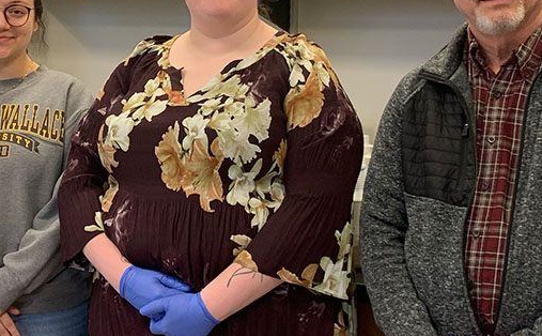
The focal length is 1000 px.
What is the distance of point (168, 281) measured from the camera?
5.79 ft

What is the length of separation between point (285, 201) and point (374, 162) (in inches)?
6.9

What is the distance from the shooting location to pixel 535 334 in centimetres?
158

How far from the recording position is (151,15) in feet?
10.1

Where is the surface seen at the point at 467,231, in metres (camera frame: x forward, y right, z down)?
(1.65, 0.31, 0.10)

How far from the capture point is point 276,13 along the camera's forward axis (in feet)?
9.09

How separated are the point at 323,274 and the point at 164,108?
406mm

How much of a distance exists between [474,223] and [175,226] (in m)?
0.50

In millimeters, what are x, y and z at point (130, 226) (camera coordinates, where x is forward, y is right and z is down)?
(1797, -254, 106)

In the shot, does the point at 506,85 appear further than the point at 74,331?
No

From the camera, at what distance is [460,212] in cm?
165

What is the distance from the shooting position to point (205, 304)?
1.71m

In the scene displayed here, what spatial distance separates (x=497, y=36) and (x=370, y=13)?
3.73ft

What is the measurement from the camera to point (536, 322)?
1.60 m

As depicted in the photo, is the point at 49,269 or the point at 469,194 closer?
the point at 469,194

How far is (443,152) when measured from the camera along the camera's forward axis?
1.68m

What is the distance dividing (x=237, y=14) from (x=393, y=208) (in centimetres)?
44

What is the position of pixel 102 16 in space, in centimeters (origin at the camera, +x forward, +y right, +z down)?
(318, -55, -49)

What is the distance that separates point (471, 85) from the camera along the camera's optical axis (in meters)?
1.70

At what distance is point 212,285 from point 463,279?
1.36 ft
